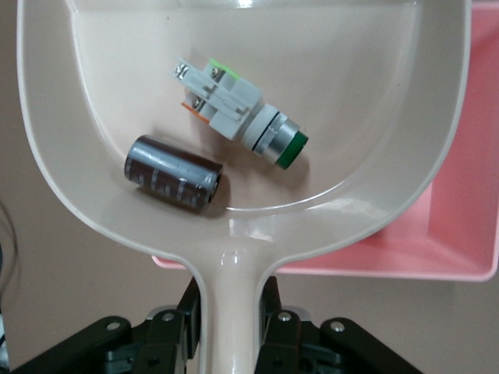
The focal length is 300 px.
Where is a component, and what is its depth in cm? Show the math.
Pixel: (222, 99)
Edges: (177, 66), (298, 153)
Size in the image = √((298 - 177)² + (153 - 66)²) = 149 px
True size ≈ 9.6 cm
Distance = focal length × true size / size in the image = 300 × 9.6 / 149 = 19.3 cm
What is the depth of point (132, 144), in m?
0.191
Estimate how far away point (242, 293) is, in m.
0.148
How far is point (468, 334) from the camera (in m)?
0.383
